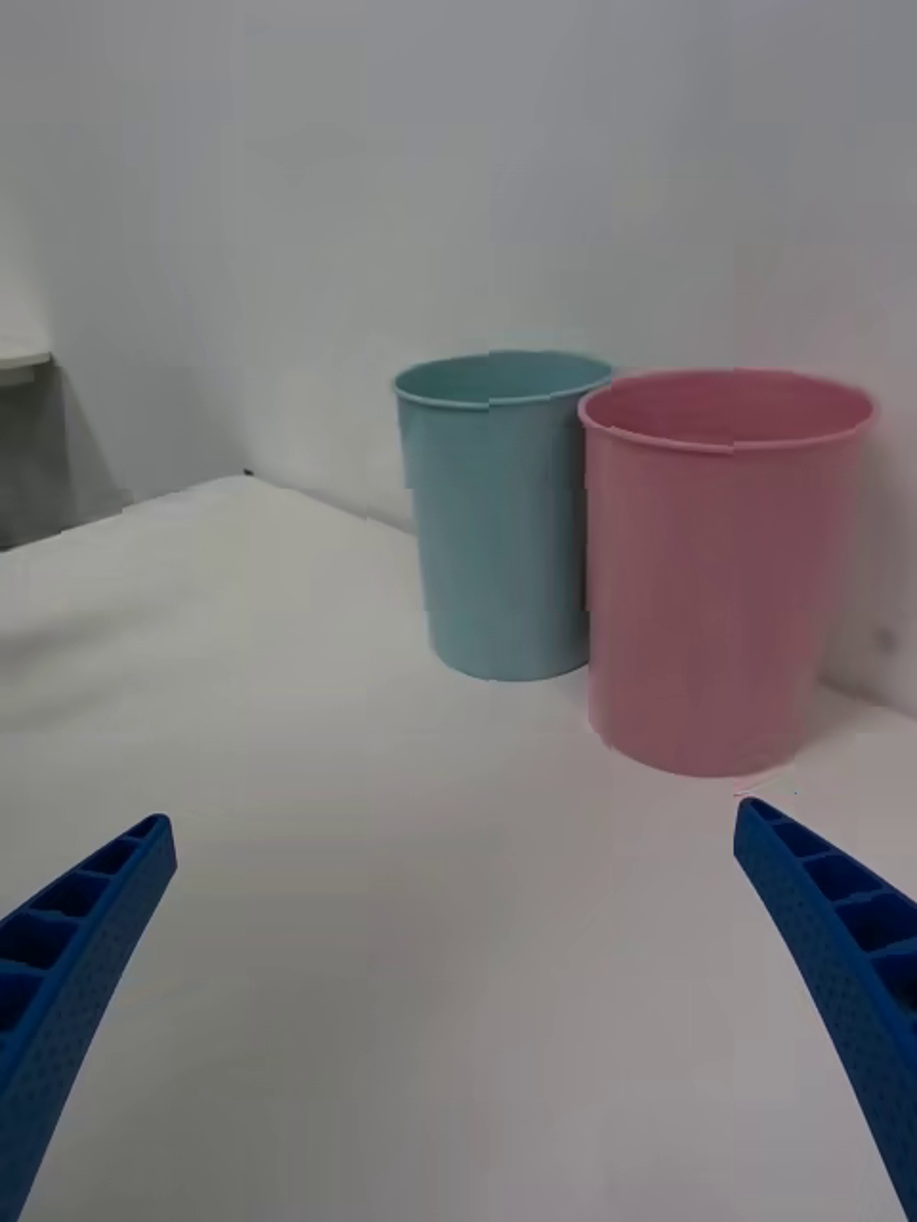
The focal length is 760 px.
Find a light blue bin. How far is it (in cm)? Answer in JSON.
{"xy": [495, 468], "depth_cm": 49.5}
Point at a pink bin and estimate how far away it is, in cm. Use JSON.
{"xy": [717, 541], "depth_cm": 39.7}
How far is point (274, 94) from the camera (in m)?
0.738
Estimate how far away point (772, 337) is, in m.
0.484
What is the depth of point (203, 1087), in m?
0.335
